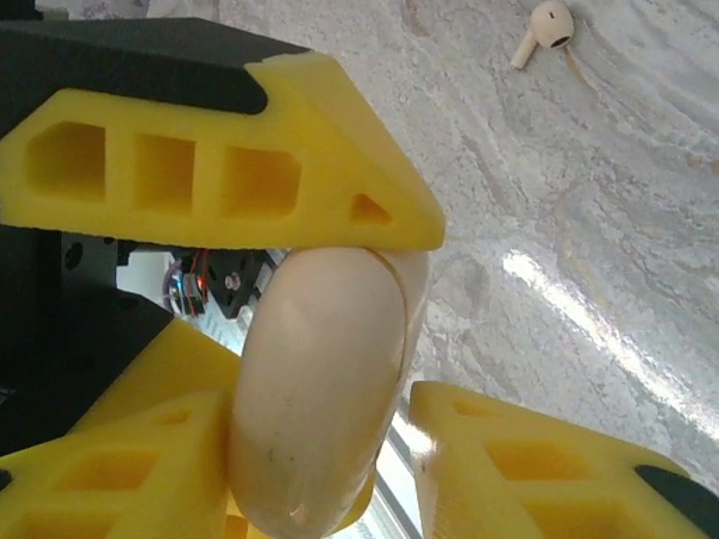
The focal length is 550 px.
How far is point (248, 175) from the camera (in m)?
0.076
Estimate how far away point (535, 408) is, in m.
0.226
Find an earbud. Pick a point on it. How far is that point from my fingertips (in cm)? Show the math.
Where the fingertips would meet: pixel (322, 410), depth ≈ 9.3 cm
Earbud: pixel (553, 27), depth ≈ 21.4 cm
Forward = object depth - fingertip depth = 21.4 - 9.3 = 12.1 cm
Right of the fingertips ≈ 9.2 cm
Down from the fingertips ≈ -10.5 cm
Straight-line distance = √(forward² + right² + down²) = √(12.1² + 9.2² + (-10.5)²) = 18.5 cm
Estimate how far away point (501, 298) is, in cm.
24.0
